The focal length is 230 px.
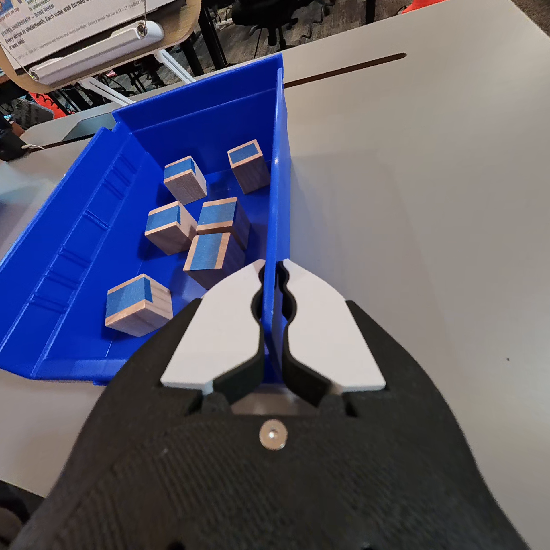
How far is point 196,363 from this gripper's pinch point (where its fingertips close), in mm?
86

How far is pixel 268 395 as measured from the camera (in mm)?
174

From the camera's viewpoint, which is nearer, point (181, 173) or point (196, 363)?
point (196, 363)

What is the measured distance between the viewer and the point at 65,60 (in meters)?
0.308

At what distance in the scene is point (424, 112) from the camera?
0.284 m

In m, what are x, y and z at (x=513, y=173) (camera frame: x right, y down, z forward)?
(0.218, -0.093, 0.211)

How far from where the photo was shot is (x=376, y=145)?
278 millimetres

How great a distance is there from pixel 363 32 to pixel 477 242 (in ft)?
1.638

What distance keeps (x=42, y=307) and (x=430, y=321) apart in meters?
0.304

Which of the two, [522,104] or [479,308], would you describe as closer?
[479,308]

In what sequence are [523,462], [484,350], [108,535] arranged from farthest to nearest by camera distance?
[484,350], [523,462], [108,535]

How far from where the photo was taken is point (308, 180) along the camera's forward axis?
0.279m

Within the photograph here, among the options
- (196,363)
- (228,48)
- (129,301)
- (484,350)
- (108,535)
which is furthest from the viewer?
(228,48)

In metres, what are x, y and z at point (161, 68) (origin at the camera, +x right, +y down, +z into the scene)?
(-1.322, -2.422, 2.700)

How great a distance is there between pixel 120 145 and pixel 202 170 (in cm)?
9.7

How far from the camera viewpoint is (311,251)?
0.228 metres

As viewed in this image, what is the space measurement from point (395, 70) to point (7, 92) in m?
2.863

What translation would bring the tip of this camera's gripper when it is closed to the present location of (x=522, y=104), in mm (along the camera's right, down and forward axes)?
(266, -176, 102)

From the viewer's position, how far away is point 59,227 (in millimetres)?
209

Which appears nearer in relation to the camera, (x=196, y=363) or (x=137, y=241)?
(x=196, y=363)

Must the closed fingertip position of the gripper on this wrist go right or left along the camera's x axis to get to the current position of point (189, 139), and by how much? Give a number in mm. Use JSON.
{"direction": "left", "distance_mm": 110}

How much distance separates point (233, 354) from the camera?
7.3cm

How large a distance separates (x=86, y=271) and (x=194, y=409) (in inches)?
9.13

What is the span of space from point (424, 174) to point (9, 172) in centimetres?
90.9

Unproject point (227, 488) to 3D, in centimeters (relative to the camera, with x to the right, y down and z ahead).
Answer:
(-0.9, 4.0, 4.3)

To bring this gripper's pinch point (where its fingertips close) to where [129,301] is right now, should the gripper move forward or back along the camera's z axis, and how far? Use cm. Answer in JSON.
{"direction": "forward", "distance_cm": 5.8}

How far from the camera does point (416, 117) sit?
0.283 m
